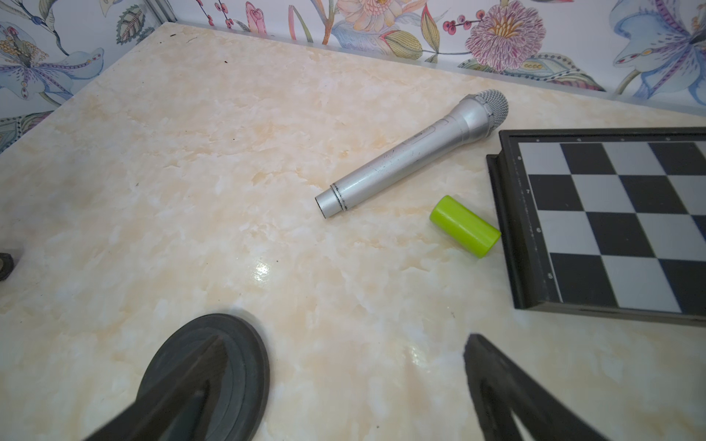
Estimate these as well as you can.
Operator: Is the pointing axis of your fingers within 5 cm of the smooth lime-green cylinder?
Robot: no
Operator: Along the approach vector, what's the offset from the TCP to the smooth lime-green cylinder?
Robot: 14.3 cm
